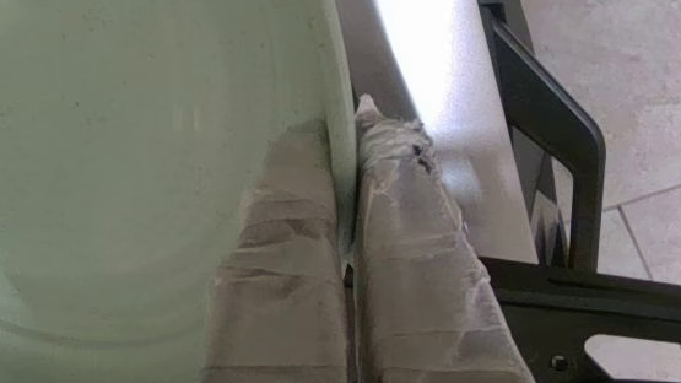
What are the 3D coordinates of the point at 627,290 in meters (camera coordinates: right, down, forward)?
(0.102, 0.035, 0.290)

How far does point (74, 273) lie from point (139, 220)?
2.9 cm

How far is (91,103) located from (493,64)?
0.339 metres

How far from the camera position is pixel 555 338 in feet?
0.956

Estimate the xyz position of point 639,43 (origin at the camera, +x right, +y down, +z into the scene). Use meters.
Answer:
(0.246, -0.122, 0.668)

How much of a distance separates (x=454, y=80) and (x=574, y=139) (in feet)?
0.276

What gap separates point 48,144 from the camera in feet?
0.641

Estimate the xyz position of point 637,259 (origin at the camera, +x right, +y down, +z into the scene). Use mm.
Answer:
(272, 63, 747)

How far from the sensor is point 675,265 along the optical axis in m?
0.740

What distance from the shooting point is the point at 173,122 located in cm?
17.7

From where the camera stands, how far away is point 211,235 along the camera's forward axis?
183mm

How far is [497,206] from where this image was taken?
0.512 metres

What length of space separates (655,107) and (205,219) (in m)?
0.588

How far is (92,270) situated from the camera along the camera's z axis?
0.206 meters

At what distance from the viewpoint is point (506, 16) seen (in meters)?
0.485

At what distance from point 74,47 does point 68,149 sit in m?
0.029

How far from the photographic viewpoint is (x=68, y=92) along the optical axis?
186mm
